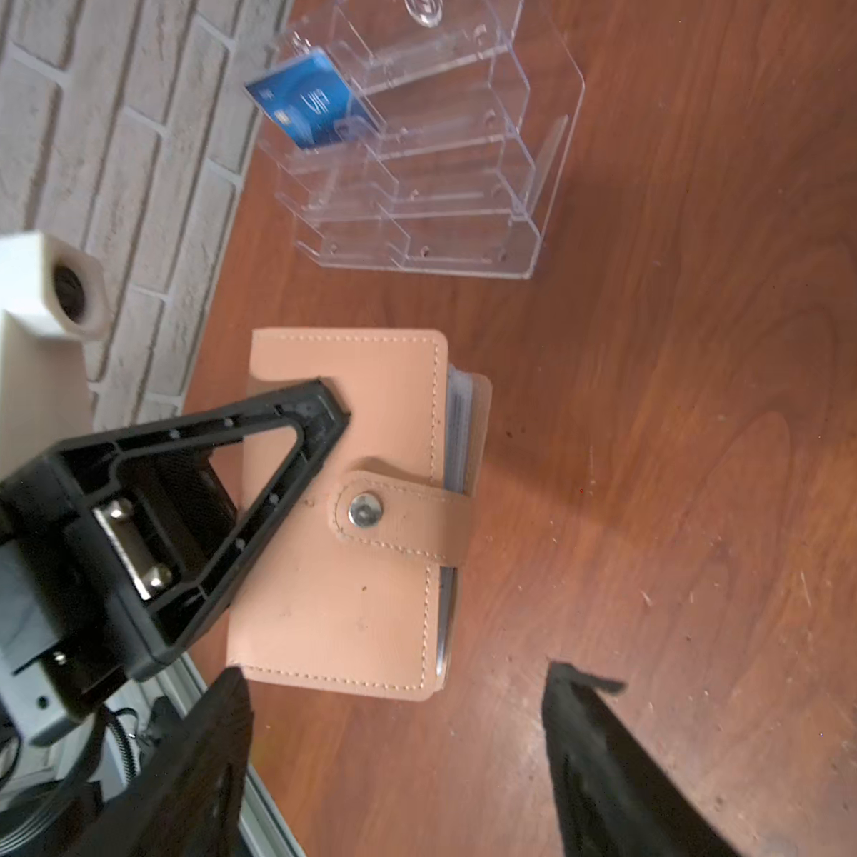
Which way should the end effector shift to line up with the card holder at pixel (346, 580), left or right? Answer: Left
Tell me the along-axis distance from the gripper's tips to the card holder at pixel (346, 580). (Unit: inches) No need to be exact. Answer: 2in
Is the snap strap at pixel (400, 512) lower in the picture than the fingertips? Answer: No
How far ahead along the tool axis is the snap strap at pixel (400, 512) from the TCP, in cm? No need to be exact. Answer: 6cm
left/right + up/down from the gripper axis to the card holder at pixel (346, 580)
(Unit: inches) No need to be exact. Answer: 1in to the left, then 1in down
